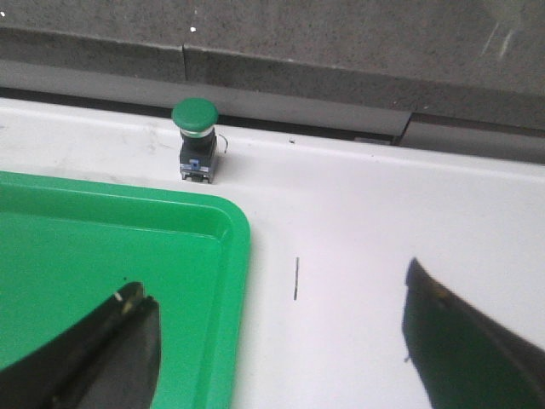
Robot: what's my move to the green cap in my own frame, on all axes (mm)? Roughly is fine.
68 left, 11 up, 252 forward

